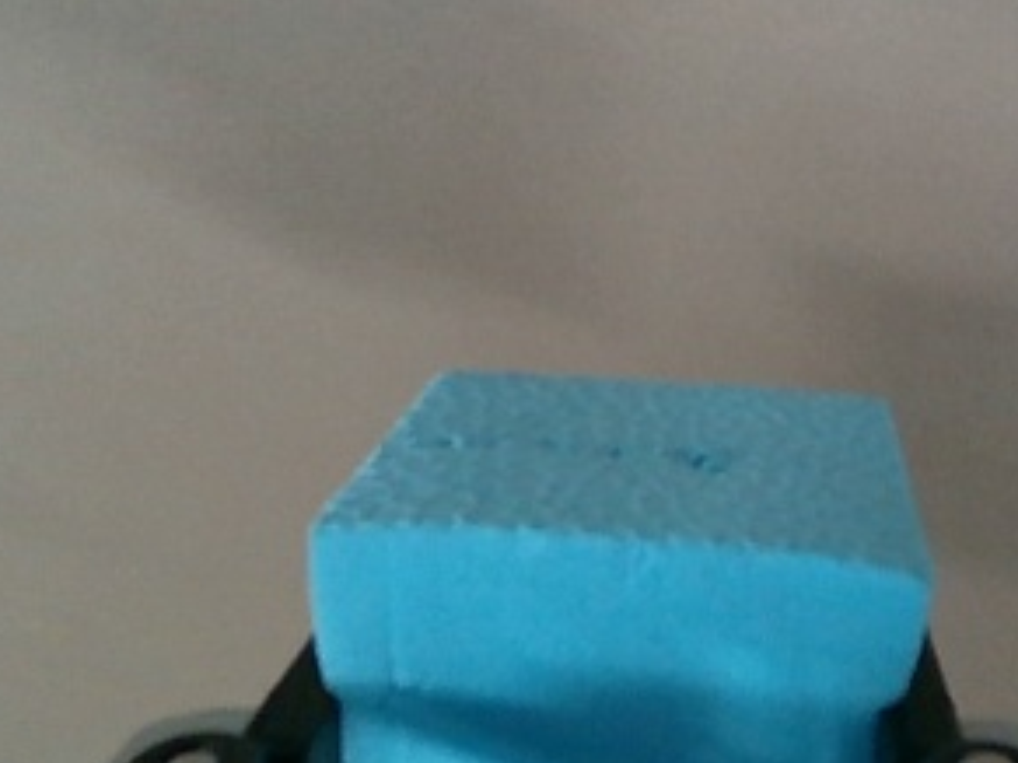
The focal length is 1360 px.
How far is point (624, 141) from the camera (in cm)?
28.0
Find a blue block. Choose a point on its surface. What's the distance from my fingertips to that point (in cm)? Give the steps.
Where the fingertips would meet: pixel (629, 692), depth ≈ 16.4 cm
Blue block: pixel (620, 610), depth ≈ 12.1 cm
Forward = object depth - fingertip depth = 12.1 - 16.4 = -4.3 cm
Right of the fingertips ≈ 0.2 cm
Down from the fingertips ≈ -2.4 cm
Straight-line distance = sqrt(forward^2 + right^2 + down^2) = sqrt((-4.3)^2 + 0.2^2 + (-2.4)^2) = 4.9 cm
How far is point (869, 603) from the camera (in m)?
0.121
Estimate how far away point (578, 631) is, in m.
0.122
